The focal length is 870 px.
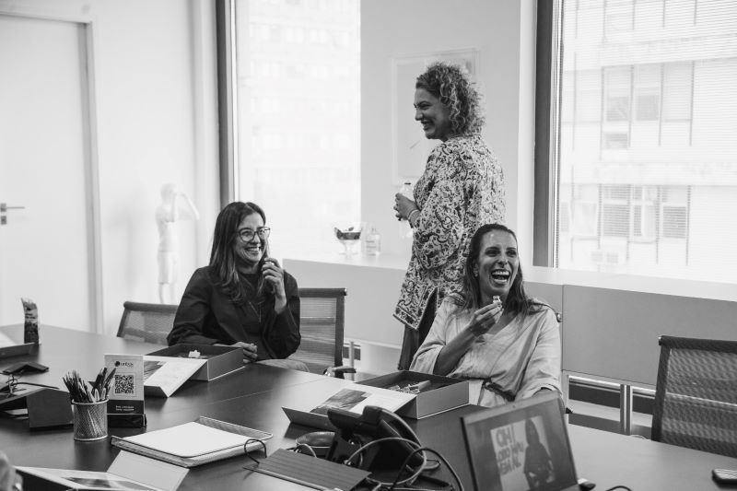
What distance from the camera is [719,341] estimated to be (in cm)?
240

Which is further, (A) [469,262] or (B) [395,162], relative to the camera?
(B) [395,162]

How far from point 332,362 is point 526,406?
1.91m

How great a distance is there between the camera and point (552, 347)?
2.70m

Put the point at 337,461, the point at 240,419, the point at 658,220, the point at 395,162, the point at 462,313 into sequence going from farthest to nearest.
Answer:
1. the point at 395,162
2. the point at 658,220
3. the point at 462,313
4. the point at 240,419
5. the point at 337,461

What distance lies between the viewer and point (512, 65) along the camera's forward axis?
4.69 metres

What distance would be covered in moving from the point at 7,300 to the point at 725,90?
4297 mm

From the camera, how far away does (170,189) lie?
597cm

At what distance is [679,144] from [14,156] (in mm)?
3919

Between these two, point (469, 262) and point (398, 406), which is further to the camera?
point (469, 262)

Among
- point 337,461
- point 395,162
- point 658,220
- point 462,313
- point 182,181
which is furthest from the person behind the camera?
point 182,181

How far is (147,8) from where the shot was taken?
607 centimetres

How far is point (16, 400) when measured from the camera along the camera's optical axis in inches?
91.9

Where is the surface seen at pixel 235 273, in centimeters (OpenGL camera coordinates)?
(-51, -11, -333)

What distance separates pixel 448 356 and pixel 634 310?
4.63 feet

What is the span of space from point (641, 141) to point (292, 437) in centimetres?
299

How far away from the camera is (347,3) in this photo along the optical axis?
575 cm

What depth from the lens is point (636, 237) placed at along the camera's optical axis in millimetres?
4504

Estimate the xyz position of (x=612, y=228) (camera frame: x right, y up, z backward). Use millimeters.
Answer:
(1291, 88, -4590)

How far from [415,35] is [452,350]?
2.82 metres

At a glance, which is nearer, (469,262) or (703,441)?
(703,441)

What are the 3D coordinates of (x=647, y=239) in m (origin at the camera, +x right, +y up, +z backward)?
(1.44, 0.03, -4.46)

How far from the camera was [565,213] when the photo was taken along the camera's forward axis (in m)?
4.77
